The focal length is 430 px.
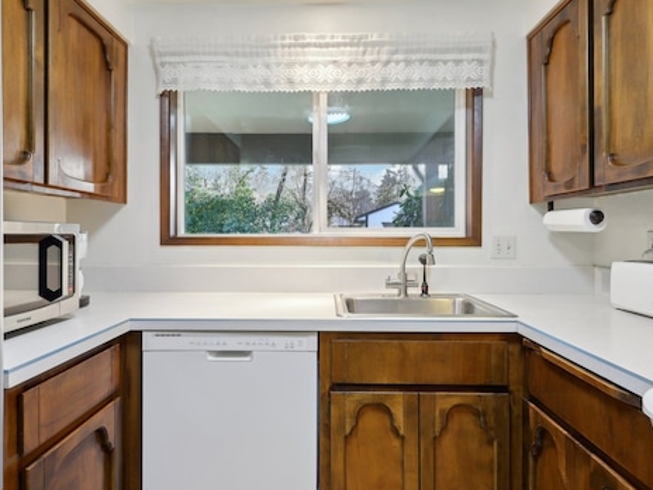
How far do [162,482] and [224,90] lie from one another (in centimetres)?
165

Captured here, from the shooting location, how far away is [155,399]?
4.65 feet

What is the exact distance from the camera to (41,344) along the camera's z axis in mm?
1093

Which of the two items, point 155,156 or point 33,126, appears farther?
point 155,156

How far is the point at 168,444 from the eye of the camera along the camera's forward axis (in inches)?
55.9

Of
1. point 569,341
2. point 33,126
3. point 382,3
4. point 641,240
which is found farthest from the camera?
point 382,3

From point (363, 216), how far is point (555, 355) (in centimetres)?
112

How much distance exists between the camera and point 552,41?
70.0 inches

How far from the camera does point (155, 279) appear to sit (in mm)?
2027

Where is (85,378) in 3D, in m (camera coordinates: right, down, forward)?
(-0.68, 0.37, 1.19)

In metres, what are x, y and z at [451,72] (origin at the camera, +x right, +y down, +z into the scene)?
(0.57, -0.80, 1.97)

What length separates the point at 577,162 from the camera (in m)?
1.60

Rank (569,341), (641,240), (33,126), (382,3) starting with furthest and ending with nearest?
(382,3) > (641,240) > (33,126) > (569,341)

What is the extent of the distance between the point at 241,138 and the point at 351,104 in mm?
574

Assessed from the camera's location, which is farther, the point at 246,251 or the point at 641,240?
the point at 246,251

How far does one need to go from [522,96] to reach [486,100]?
166mm

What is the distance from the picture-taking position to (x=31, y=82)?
133 cm

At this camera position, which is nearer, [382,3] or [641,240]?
[641,240]

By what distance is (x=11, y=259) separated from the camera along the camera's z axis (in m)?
1.15

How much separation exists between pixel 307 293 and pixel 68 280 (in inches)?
38.5

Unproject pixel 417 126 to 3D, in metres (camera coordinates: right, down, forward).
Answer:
(0.45, -0.59, 2.12)

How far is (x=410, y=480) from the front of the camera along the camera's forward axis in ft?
4.62

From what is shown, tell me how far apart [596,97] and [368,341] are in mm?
1156
